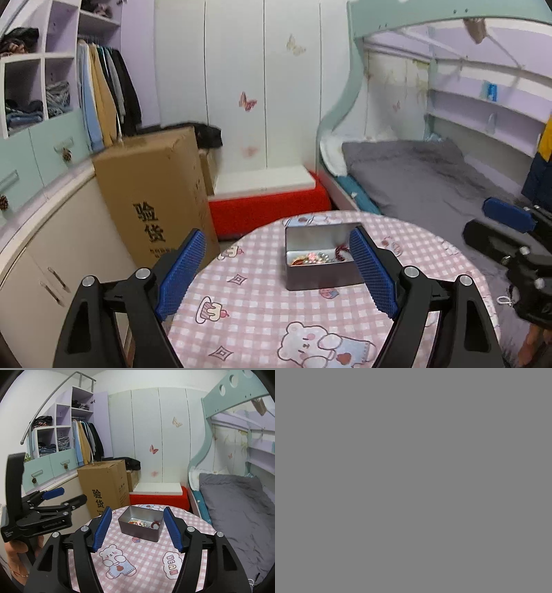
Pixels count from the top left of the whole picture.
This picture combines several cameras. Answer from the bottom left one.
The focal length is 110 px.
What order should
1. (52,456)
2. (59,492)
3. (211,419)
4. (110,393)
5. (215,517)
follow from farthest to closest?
(110,393) → (211,419) → (52,456) → (215,517) → (59,492)

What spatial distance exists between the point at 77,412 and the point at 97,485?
1.073 m

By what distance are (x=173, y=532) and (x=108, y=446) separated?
5.143 ft

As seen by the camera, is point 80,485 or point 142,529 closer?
point 142,529

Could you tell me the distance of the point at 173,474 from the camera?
1.471 m

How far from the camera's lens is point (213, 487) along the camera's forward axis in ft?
3.084

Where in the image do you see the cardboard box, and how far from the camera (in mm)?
(105, 486), 960 mm

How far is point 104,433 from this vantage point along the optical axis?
1401mm

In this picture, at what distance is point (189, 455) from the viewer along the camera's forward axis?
1.305 meters

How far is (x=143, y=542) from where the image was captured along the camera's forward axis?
0.312m

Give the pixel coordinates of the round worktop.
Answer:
(154,567)

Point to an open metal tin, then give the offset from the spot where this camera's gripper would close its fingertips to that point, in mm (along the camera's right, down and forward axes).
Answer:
(137, 530), offset (1, 121, 188)

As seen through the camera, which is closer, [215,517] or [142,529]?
[142,529]

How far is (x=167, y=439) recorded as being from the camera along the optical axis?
1.305 metres

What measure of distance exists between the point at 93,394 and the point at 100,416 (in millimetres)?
452

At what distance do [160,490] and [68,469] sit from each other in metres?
1.124

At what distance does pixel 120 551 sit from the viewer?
0.927ft

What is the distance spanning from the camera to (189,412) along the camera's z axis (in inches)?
42.33

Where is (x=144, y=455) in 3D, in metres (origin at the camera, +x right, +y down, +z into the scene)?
(0.102, -0.368, 1.474)

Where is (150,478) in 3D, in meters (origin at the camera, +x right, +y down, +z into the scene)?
(0.195, -0.048, 1.579)
